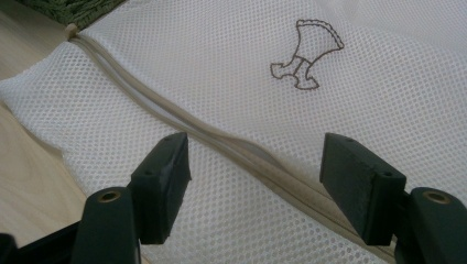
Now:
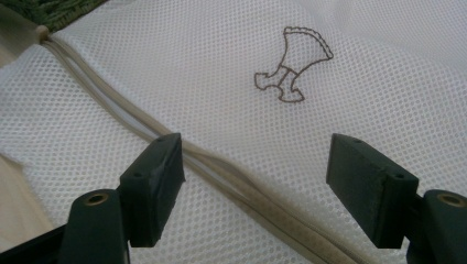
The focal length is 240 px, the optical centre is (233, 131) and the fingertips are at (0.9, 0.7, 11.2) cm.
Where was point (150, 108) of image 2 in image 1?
[175, 97]
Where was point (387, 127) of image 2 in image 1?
[398, 109]
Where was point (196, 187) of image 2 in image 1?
[224, 167]
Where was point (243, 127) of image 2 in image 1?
[263, 113]
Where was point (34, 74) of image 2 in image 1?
[67, 68]
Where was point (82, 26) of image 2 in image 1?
[106, 24]
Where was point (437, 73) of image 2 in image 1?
[445, 58]
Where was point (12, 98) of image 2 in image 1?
[49, 91]
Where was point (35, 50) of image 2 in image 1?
[66, 46]
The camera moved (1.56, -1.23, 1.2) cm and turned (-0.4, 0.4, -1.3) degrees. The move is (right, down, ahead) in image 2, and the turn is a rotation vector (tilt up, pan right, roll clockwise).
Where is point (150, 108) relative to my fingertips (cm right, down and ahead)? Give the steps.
Match in image 1: (175, 97)
Lens distortion: small
Corrected for the turn = (175, 97) rotated by (0.4, -0.4, 1.3) degrees = (174, 94)
Parallax in x = 174 − 150 = 24 px
Pixels from centre = 174 − 233 = -59 px
Depth = (focal length × move right − pixels from centre × move ahead) / parallax = (240 × 1.56 − (-59) × 1.2) / 24 = (374.4 − (-70.8)) / 24 = 445.2 / 24 = 18.6 cm
Right of the camera = (x − centre x) × depth / focal length = (150 − 233) × 18.6 / 240 = -6.4 cm
Down from the camera = (y − centre y) × depth / focal length = (108 − 131) × 18.6 / 240 = -1.8 cm
Offset = (right, down, depth) − fingertips = (-6.4, -1.8, 18.6) − (0.9, 0.7, 11.2) = (-7.3, -2.5, 7.4) cm
Is that point where the fingertips would close? no
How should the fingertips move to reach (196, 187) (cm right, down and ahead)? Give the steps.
Match in image 1: (224, 167)
Lens distortion: small
Corrected for the turn = (224, 167) rotated by (0.4, -0.4, 1.3) degrees = (222, 165)
Parallax in x = 222 − 196 = 26 px
Pixels from centre = 222 − 233 = -11 px
Depth = (focal length × move right − pixels from centre × move ahead) / parallax = (240 × 1.56 − (-11) × 1.2) / 26 = (374.4 − (-13.2)) / 26 = 387.6 / 26 = 14.9 cm
Right of the camera = (x − centre x) × depth / focal length = (196 − 233) × 14.9 / 240 = -2.3 cm
Down from the camera = (y − centre y) × depth / focal length = (187 − 131) × 14.9 / 240 = 3.5 cm
Offset = (right, down, depth) − fingertips = (-2.3, 3.5, 14.9) − (0.9, 0.7, 11.2) = (-3.2, 2.8, 3.7) cm
Is that point where the fingertips would close? no
